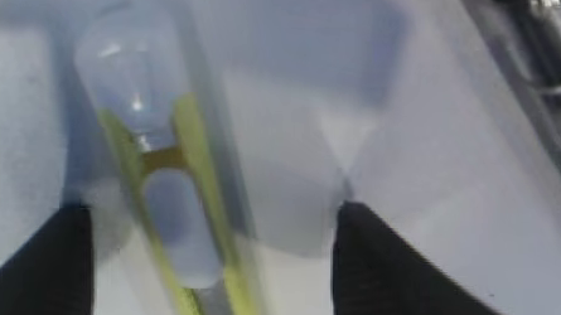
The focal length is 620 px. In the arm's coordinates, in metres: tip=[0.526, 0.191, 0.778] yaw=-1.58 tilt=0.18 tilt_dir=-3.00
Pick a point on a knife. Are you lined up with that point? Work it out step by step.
Knife: pixel (177, 234)
Spot straight below the gripper: (212, 249)
Offset right in the picture ≈ -0.006 m
Offset up in the picture ≈ 0.011 m
Picture right, in the arm's axes = (cos(yaw), sin(yaw)) = (cos(-1.58), sin(-1.58)) = (-0.009, -1.000)
Picture up, in the arm's axes = (-sin(yaw), cos(yaw)) = (1.000, -0.009)
Move = offset right × picture right + offset up × picture up = -0.006 × (-0.009, -1.000) + 0.011 × (1.000, -0.009) = (0.011, 0.006) m
Target = tip + move = (0.526, 0.191) + (0.011, 0.006) = (0.537, 0.197) m
Distance to move = √(0.011² + 0.006²) = 0.013 m
Lined up (within 0.02 m)? 0.013 < 0.02, so yes
